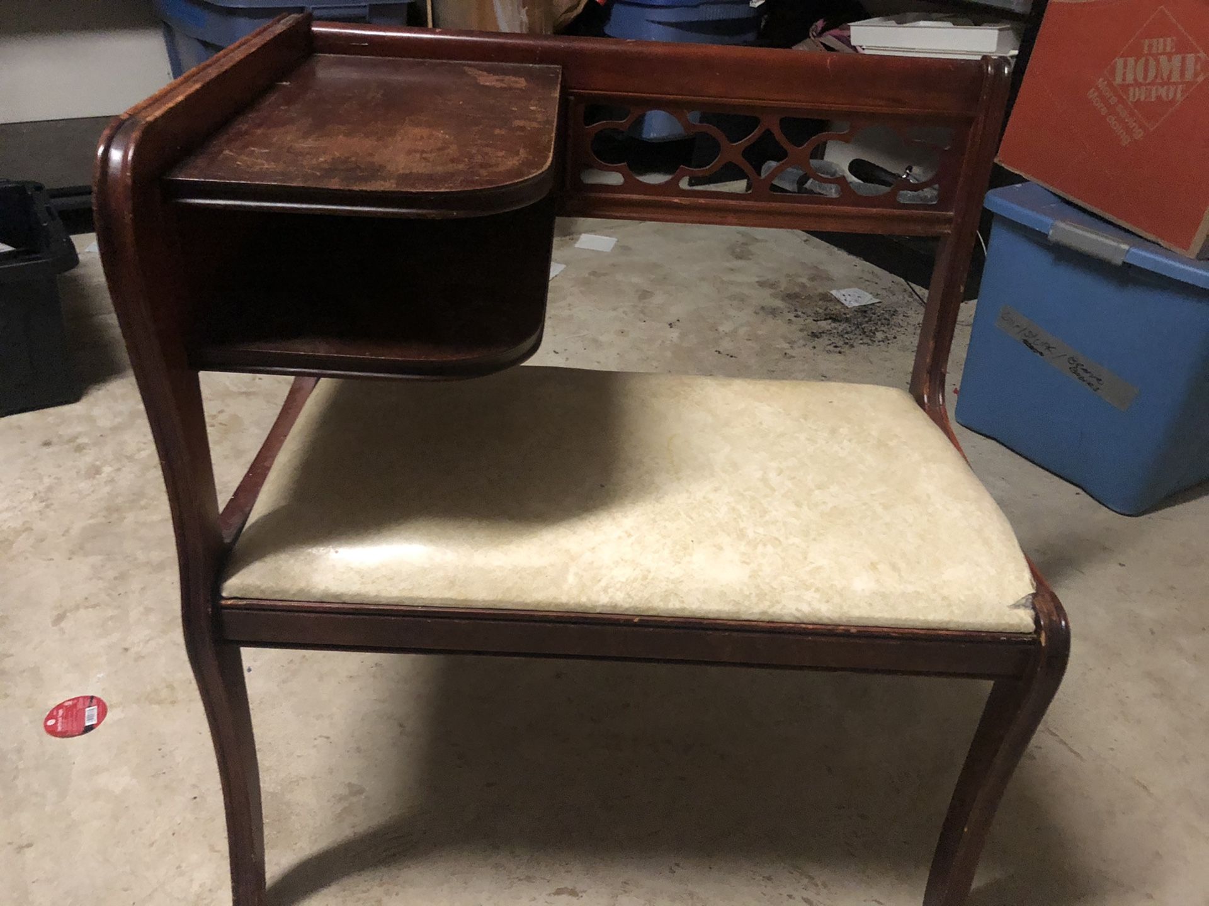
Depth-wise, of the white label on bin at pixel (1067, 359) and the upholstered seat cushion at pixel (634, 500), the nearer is the upholstered seat cushion.
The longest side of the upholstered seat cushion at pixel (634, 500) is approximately sixty-two centimetres.
